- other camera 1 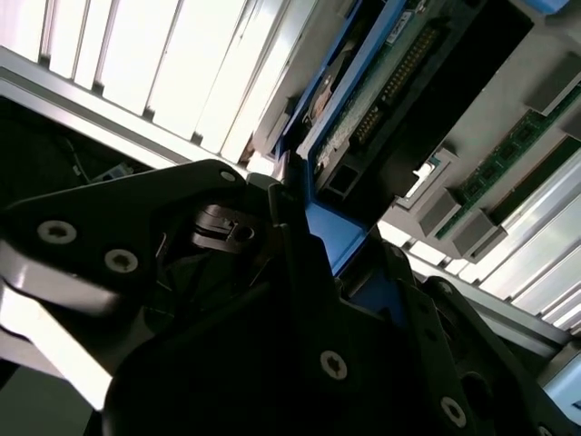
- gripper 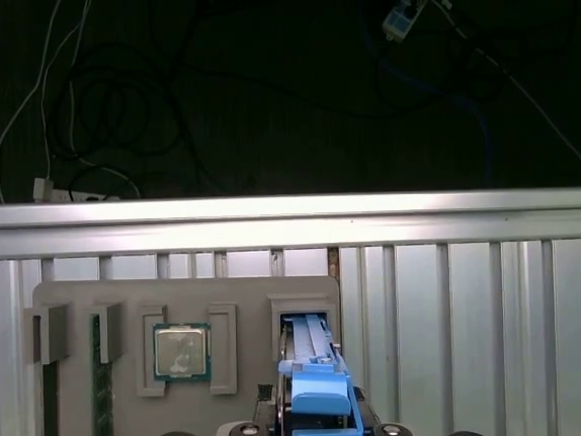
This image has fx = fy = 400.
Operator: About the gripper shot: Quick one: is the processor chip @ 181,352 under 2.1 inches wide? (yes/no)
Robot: yes
